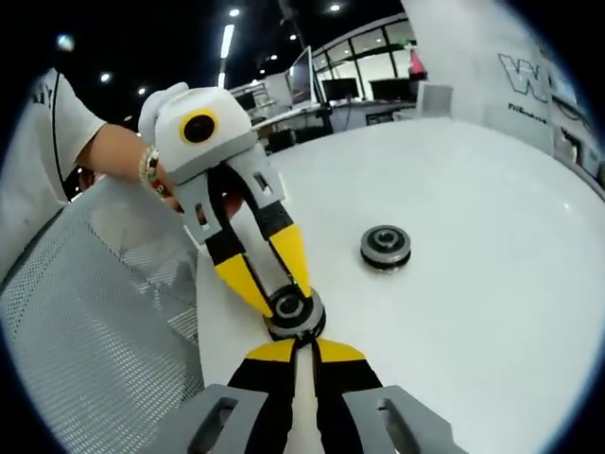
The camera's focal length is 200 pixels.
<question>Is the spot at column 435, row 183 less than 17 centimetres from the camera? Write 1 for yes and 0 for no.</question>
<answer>0</answer>
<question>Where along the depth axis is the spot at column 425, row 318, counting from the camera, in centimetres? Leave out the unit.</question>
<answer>11.1</answer>
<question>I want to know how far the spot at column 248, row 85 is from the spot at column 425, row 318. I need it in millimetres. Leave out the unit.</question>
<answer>5566</answer>
